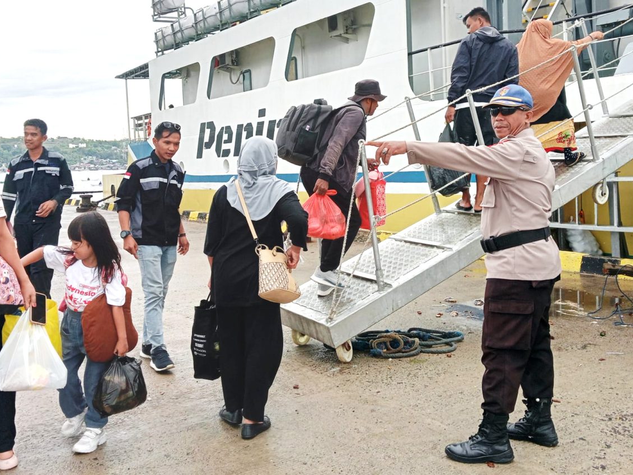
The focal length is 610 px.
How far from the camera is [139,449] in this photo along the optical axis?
322 centimetres

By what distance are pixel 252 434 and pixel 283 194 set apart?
1299 mm

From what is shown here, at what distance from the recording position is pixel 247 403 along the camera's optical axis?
3.32m

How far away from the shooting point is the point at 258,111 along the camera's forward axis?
12.7m

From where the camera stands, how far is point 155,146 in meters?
4.47

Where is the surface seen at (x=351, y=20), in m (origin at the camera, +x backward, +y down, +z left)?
(-10.74, -3.79, -0.62)

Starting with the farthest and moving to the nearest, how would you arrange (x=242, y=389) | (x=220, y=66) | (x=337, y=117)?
(x=220, y=66), (x=337, y=117), (x=242, y=389)

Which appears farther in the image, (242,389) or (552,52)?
(552,52)

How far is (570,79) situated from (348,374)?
616 cm

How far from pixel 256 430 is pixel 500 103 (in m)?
2.10

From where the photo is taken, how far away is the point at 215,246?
344cm

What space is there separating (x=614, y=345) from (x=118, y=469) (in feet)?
11.5

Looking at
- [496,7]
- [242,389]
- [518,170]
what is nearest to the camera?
[518,170]

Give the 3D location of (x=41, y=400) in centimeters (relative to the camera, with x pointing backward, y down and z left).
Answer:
(-400, 106, 179)

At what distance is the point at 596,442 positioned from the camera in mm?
3020

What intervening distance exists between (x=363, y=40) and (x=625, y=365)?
26.5 ft

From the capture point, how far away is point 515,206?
2.88 m

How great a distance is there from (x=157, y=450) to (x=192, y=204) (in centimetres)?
1352

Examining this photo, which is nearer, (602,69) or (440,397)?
(440,397)

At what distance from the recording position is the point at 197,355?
11.5ft

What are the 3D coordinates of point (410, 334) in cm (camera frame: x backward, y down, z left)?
(-487, 77, -75)

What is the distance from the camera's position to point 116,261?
3.27 metres

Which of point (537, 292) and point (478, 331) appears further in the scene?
point (478, 331)
